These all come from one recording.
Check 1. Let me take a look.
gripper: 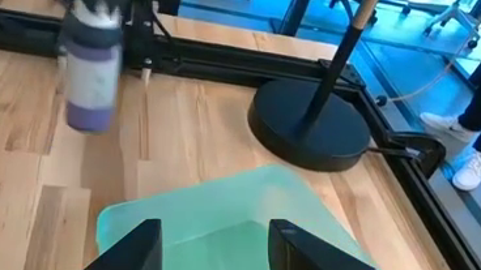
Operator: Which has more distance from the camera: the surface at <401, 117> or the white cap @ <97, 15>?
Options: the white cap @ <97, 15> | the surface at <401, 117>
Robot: the surface at <401, 117>
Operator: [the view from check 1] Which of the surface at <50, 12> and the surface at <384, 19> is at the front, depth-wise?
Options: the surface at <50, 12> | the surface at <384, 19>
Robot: the surface at <50, 12>
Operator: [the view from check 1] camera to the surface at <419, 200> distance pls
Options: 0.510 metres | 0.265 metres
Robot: 0.510 metres
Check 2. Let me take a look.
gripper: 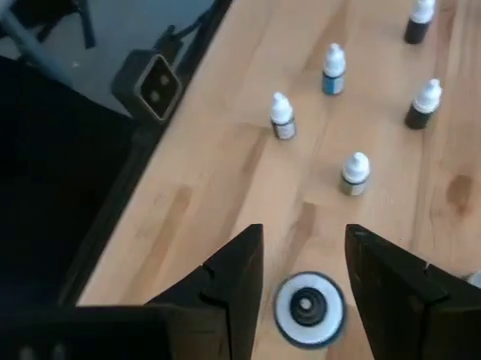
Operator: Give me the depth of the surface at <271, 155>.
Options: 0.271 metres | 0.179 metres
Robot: 0.271 metres
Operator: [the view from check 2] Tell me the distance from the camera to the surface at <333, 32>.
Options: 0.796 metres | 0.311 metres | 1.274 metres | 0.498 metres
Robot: 0.311 metres
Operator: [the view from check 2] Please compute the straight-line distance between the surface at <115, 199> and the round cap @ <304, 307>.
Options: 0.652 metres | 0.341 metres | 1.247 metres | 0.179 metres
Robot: 0.179 metres
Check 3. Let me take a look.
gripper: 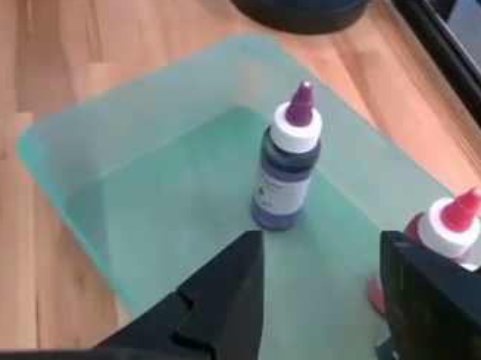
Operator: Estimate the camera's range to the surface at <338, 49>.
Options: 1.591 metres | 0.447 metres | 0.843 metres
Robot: 0.447 metres
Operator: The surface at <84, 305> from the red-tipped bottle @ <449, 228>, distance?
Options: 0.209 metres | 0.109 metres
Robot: 0.209 metres
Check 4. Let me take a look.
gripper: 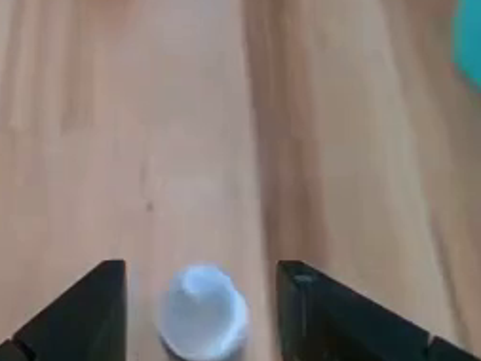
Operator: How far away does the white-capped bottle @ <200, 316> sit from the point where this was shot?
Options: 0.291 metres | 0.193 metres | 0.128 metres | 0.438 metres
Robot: 0.128 metres
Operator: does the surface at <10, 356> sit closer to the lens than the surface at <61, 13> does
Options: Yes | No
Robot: Yes
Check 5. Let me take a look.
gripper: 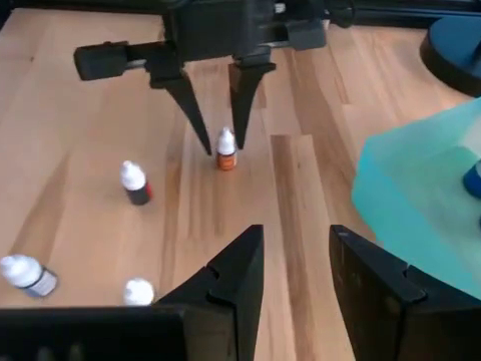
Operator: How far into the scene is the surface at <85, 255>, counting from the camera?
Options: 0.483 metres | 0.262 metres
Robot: 0.262 metres
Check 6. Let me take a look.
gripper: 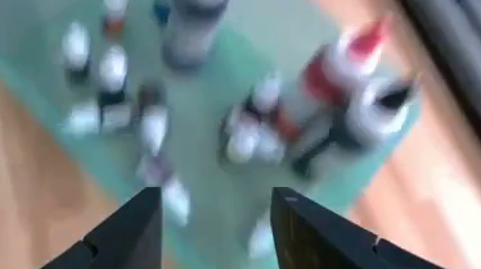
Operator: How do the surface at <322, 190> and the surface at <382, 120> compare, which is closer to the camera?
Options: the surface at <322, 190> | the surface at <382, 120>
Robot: the surface at <382, 120>
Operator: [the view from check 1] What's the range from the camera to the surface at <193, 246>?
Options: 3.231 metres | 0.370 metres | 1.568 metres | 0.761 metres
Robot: 0.370 metres
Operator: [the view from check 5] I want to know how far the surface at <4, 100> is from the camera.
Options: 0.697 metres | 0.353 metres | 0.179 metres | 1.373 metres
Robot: 0.353 metres
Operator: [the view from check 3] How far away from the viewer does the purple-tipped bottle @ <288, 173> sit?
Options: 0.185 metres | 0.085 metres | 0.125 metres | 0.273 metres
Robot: 0.273 metres
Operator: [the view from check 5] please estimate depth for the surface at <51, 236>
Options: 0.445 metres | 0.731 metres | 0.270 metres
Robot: 0.270 metres
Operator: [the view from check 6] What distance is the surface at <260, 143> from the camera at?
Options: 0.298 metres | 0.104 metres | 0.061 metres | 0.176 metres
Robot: 0.298 metres
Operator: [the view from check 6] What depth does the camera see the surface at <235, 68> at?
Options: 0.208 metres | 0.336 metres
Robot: 0.336 metres
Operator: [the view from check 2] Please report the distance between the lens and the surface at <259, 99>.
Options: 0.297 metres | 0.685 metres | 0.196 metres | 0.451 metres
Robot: 0.297 metres
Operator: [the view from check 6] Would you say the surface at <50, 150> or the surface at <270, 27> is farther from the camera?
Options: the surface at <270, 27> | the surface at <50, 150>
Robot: the surface at <270, 27>
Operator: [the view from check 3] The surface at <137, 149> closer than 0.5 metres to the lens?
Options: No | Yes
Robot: Yes
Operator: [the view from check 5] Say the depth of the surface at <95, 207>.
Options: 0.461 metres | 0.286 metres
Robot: 0.286 metres
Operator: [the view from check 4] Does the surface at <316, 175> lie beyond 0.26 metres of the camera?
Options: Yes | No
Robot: No
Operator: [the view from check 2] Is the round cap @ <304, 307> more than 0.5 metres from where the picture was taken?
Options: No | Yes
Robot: No
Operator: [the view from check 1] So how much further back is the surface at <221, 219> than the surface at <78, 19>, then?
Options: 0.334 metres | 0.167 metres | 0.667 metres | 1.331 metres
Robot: 0.167 metres
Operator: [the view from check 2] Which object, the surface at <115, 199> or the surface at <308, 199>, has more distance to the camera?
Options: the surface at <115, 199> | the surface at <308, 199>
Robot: the surface at <115, 199>
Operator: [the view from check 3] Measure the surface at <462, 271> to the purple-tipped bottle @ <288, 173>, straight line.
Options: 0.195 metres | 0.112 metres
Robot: 0.195 metres
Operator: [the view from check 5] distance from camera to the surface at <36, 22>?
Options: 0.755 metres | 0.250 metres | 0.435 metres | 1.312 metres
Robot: 0.435 metres
